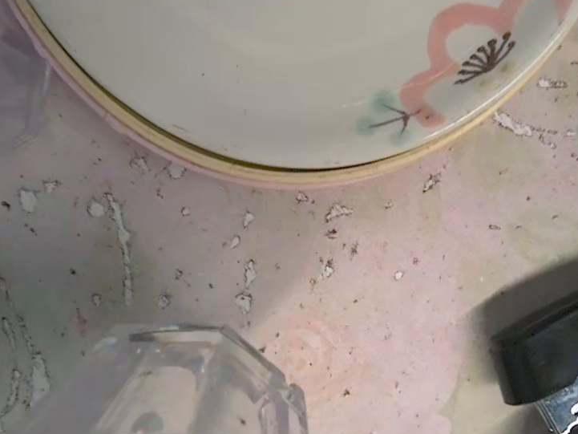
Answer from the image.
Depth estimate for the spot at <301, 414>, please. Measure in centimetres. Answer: 21.7 cm
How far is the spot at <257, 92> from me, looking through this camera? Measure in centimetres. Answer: 18.9 cm
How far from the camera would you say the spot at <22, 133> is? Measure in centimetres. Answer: 22.1 cm
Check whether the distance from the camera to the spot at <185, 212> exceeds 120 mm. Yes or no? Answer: Yes
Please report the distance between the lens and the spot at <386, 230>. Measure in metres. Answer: 0.214 m
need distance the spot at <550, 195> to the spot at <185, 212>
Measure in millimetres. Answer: 144 mm
